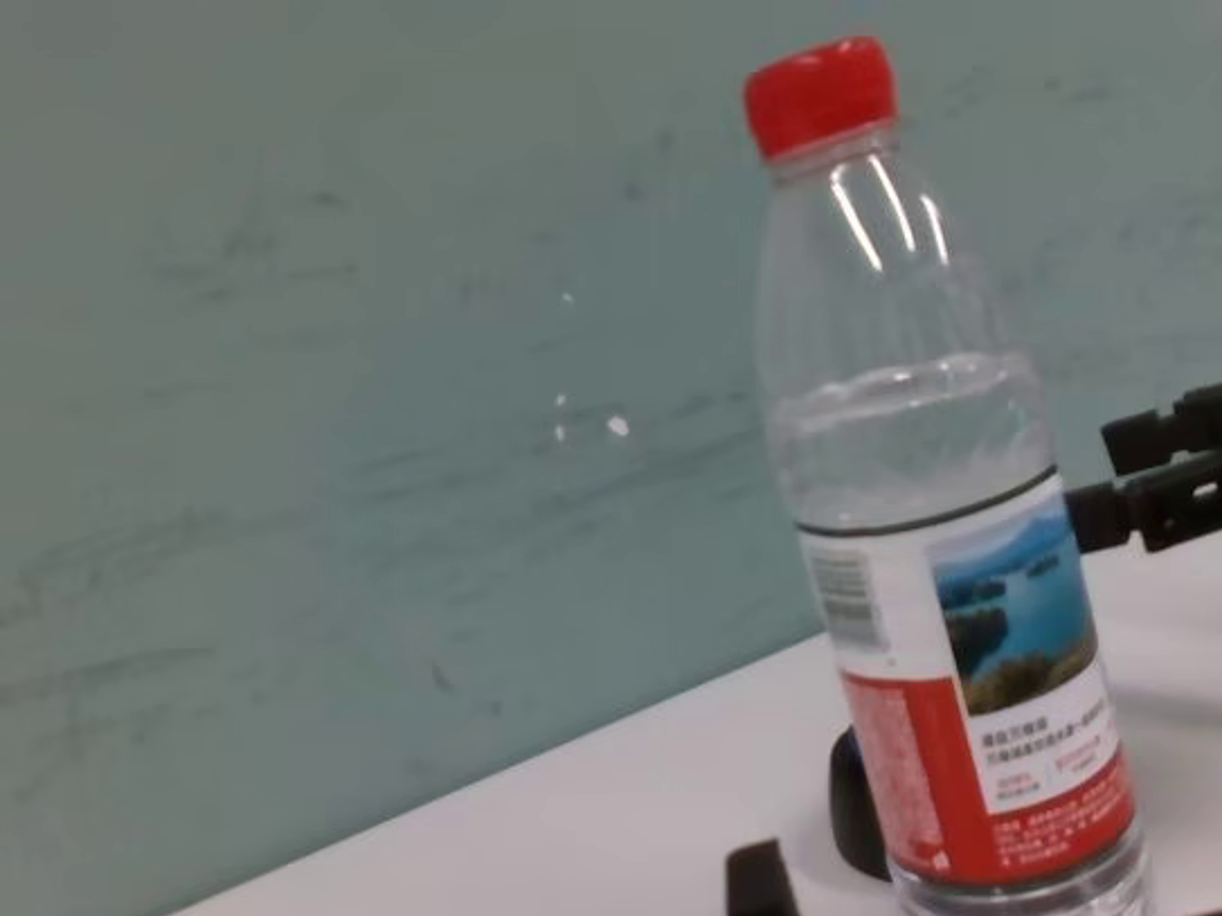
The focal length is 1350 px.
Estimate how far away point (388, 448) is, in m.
0.539
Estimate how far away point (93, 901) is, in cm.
51.2
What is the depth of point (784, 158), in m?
0.295
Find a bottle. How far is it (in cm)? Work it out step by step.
Pixel: (912, 455)
Opposite edges: (802, 541), (1055, 468)
Span in pixels = sqrt((1055 - 802)^2 + (541 - 468)^2) = 263 px
Actual span: about 5.9 cm
Depth = focal length * actual span / span in pixels = 1350 * 5.9 / 263 = 30.3 cm
